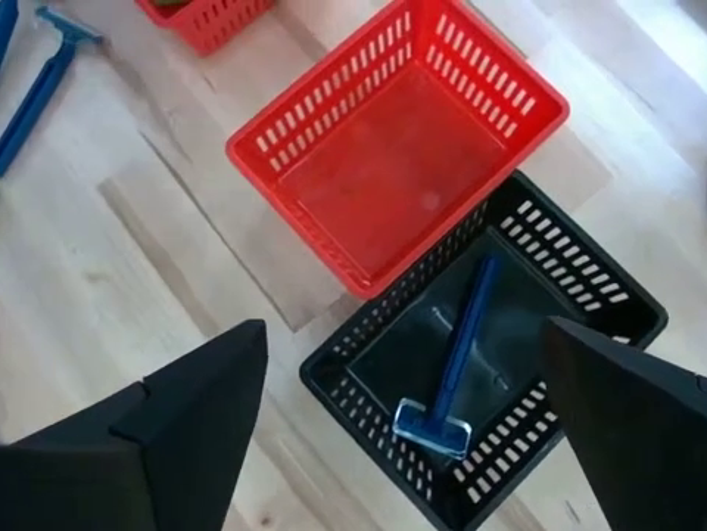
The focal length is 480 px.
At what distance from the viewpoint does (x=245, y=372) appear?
9.1cm

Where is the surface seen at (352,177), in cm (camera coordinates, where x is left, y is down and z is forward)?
(0.0, -5.5, 30.4)

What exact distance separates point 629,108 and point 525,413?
0.209 m

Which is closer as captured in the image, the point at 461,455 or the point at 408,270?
the point at 408,270

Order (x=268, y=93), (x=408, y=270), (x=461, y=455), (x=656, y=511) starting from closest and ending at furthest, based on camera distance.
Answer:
(x=656, y=511), (x=408, y=270), (x=461, y=455), (x=268, y=93)

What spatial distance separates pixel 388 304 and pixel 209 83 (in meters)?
0.192

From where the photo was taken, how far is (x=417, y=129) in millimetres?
307

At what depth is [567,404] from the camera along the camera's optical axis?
94 millimetres

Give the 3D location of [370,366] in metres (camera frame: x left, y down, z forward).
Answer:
(-0.010, 0.059, 0.283)

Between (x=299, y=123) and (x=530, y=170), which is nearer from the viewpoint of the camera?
(x=299, y=123)

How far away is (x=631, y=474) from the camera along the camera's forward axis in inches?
2.96

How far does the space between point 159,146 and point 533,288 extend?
0.833ft

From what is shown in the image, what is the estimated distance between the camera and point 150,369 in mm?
293

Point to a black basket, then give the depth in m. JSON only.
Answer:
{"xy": [491, 375], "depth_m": 0.280}

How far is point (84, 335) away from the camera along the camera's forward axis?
0.298 metres

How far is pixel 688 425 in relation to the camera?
6.3cm

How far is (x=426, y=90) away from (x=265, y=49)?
0.112 metres

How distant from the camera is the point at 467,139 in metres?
0.305
